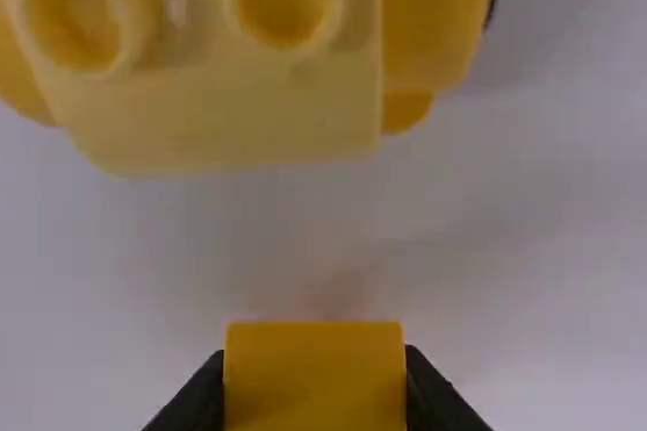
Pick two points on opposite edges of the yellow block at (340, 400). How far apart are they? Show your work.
True size ≈ 3.1 cm
Edge pixels: (224, 400), (405, 400)
Apparent size = 405 - 224 = 181 px
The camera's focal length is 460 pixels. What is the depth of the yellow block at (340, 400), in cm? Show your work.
Distance from the camera = focal length * true size / apparent size = 460 * 3.1 / 181 = 7.9 cm
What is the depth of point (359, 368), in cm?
7.8
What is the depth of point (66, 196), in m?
0.09
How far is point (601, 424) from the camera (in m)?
0.15
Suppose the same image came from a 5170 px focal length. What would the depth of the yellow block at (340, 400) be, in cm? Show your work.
Distance from the camera = focal length * true size / apparent size = 5170 * 3.1 / 181 = 88.5 cm
